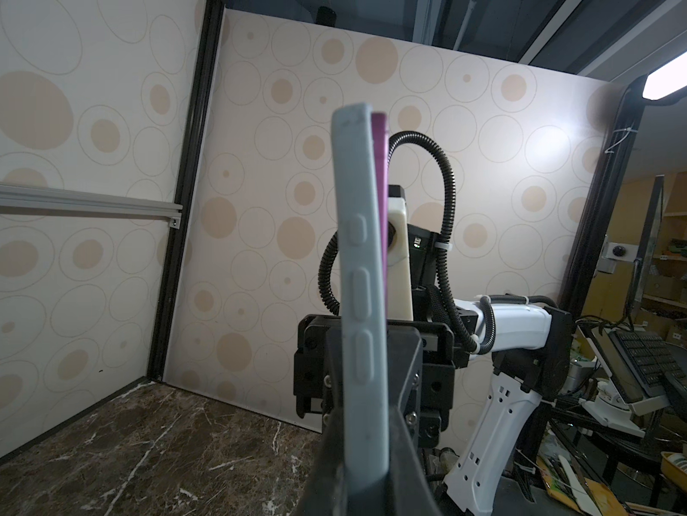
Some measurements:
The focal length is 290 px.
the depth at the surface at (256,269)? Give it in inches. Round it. 32 in
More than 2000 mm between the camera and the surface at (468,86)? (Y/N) N
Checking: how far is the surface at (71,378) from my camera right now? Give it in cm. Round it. 65 cm
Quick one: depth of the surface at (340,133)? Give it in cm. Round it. 6 cm
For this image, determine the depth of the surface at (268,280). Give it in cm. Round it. 80 cm
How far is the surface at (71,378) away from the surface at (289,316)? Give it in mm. 464 mm
